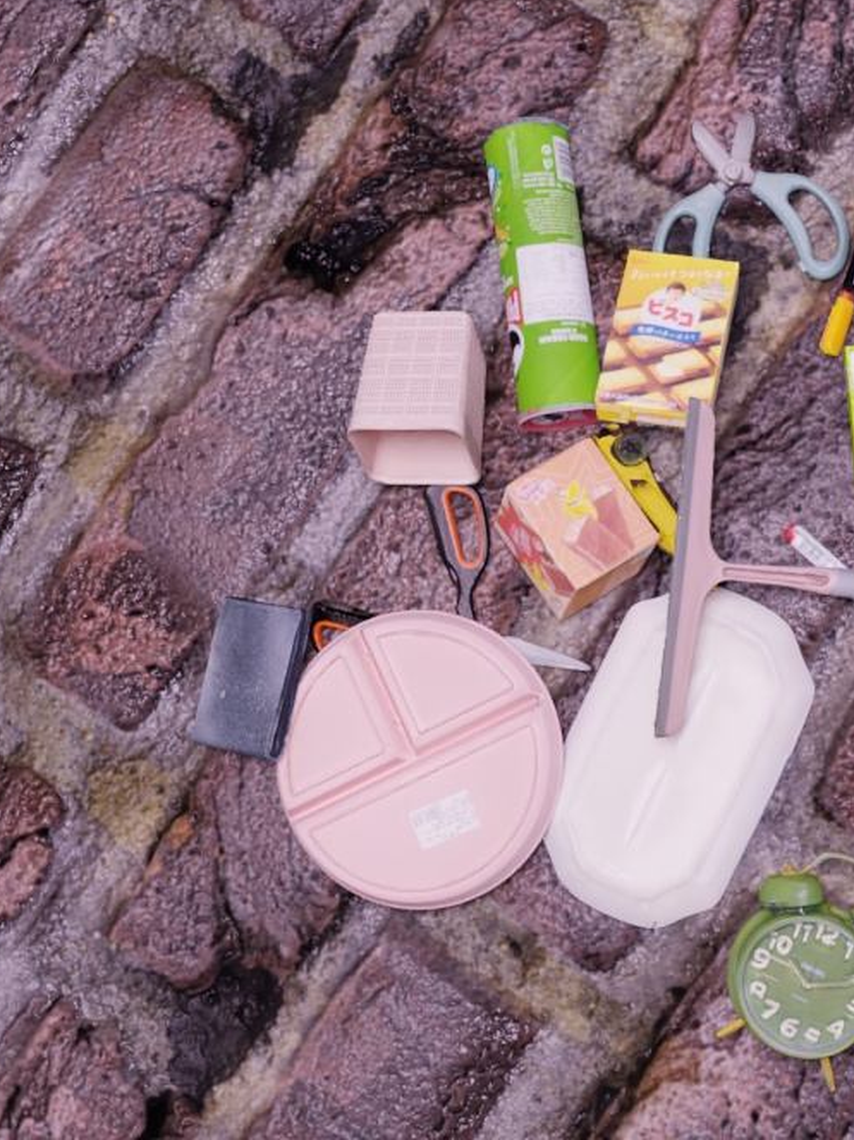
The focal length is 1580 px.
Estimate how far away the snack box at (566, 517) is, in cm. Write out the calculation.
Edges: (533, 468), (614, 589)
Physical span ≈ 11.0 cm
Apparent span = √((614 - 533)² + (589 - 468)²) = 146 px
Distance = focal length × physical span / apparent span = 1580 × 11.0 / 146 = 119.0 cm
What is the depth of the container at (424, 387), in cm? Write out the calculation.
Edges: (416, 311), (416, 486)
Physical span ≈ 13.5 cm
Apparent span = 486 - 311 = 175 px
Distance = focal length × physical span / apparent span = 1580 × 13.5 / 175 = 121.9 cm
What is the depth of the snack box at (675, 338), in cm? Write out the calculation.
Edges: (681, 254), (648, 425)
Physical span ≈ 13.2 cm
Apparent span = √((681 - 648)² + (425 - 254)²) = 174 px
Distance = focal length × physical span / apparent span = 1580 × 13.2 / 174 = 119.9 cm
